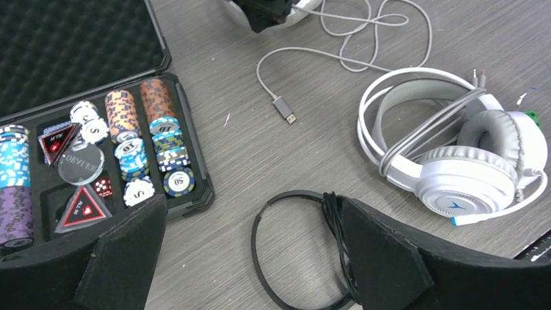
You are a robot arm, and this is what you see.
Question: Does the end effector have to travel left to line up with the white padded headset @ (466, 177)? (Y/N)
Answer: N.

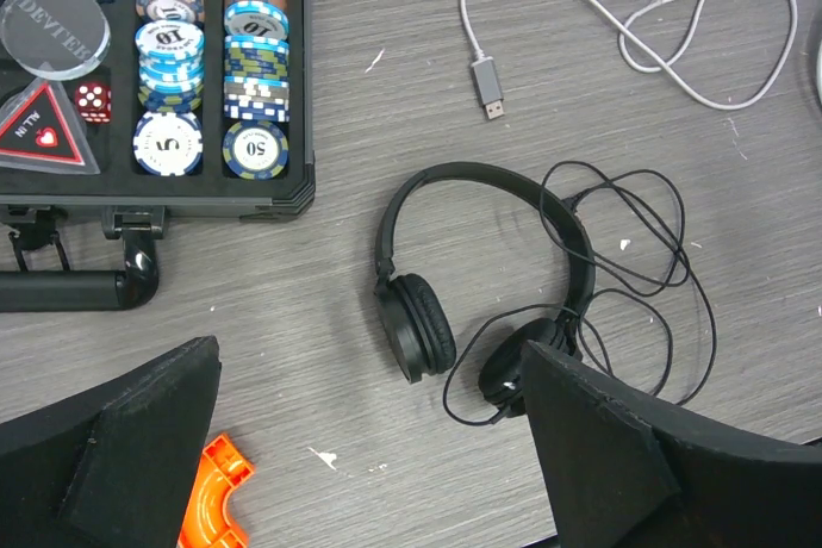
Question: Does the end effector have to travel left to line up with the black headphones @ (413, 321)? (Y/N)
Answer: N.

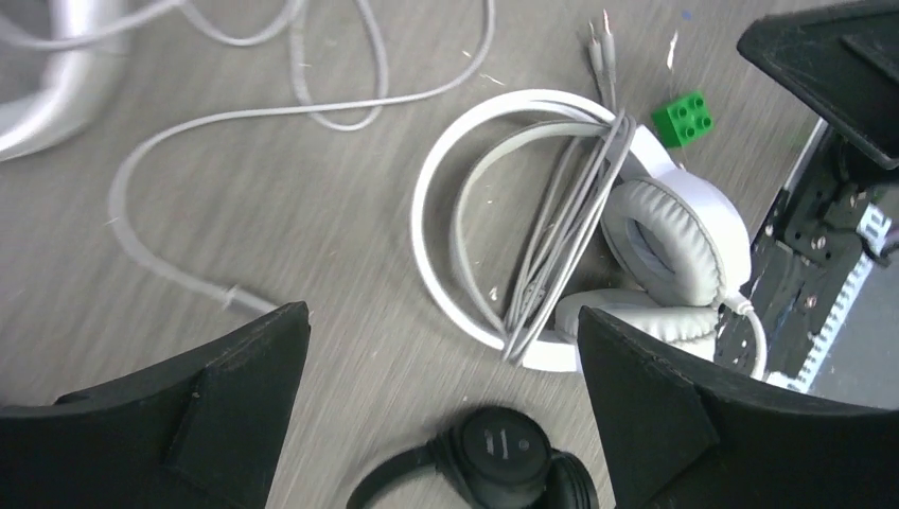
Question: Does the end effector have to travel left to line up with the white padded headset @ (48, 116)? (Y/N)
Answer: Y.

